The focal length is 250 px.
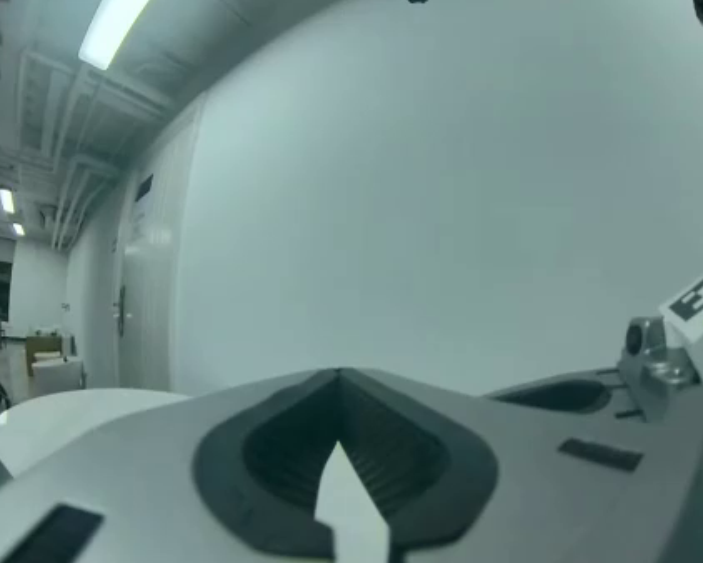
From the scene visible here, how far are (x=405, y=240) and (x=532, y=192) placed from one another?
23.1 cm

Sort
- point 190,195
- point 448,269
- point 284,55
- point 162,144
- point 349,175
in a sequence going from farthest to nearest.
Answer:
point 162,144 → point 190,195 → point 284,55 → point 349,175 → point 448,269

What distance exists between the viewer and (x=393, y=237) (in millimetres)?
454

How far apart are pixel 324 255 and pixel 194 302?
1.743ft

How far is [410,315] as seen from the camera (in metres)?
0.44

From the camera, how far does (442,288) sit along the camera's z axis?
0.42 m

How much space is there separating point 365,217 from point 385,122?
8.29 inches

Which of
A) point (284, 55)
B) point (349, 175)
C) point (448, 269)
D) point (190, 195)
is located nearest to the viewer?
point (448, 269)

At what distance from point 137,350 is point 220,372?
0.76 metres

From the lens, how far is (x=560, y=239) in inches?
13.03

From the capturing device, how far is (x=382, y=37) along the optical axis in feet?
1.49

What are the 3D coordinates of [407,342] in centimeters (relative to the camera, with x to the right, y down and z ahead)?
(9.8, 10.8, 44.1)

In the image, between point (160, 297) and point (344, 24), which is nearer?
point (344, 24)

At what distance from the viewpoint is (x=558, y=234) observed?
332 mm

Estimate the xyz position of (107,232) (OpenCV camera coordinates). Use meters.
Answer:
(-1.847, -0.316, 1.395)

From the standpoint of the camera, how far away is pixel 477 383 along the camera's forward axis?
386mm

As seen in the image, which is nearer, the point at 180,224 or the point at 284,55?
the point at 284,55

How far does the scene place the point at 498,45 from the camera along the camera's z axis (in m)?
0.34

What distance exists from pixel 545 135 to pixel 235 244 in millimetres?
754

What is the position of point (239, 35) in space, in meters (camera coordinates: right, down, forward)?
(-0.505, -1.109, 0.754)

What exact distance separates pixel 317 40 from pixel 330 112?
31.6cm

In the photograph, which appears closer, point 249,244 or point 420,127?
point 420,127

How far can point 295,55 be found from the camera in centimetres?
58.2
